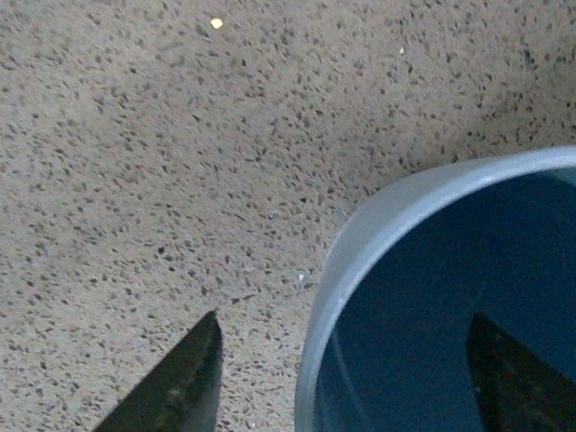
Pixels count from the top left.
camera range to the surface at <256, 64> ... 0.178 m.
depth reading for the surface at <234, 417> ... 0.188 m.
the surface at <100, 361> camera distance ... 0.189 m.
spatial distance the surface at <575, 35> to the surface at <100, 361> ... 0.204 m.
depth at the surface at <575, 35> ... 0.164 m.
